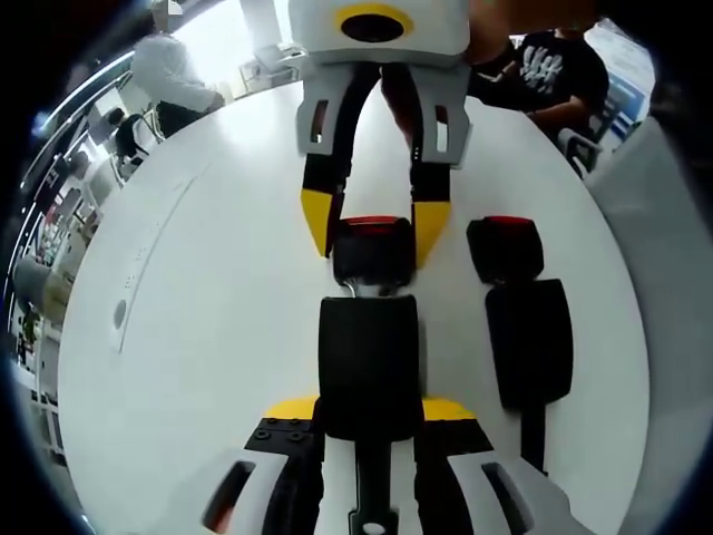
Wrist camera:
> What depth would a depth sensor at the camera report for the spot at pixel (196, 167)?
28.4 cm
> What depth would a depth sensor at the camera report for the spot at pixel (513, 156)?
21.3 cm
> What depth would a depth sensor at the camera report for the spot at pixel (486, 376)?
12.3 cm
> What depth would a depth sensor at the camera report for the spot at pixel (413, 473)?
10.2 cm
> What depth would a depth sensor at the camera report for the spot at pixel (494, 463)?
4.6 cm
> What depth would a depth sensor at the camera report for the spot at pixel (445, 254)?
16.2 cm
> Is the spot at pixel (358, 239) nearer than 9 cm to the camera or not?
no
> Using depth, how far is the spot at pixel (486, 376) from the spot at pixel (413, 473)?
7.3 cm
